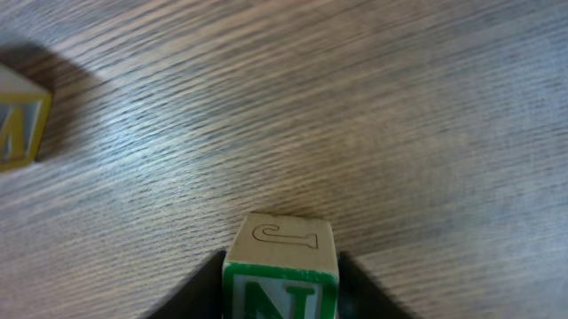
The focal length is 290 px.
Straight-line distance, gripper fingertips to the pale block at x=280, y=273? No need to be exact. approximately 1 inch
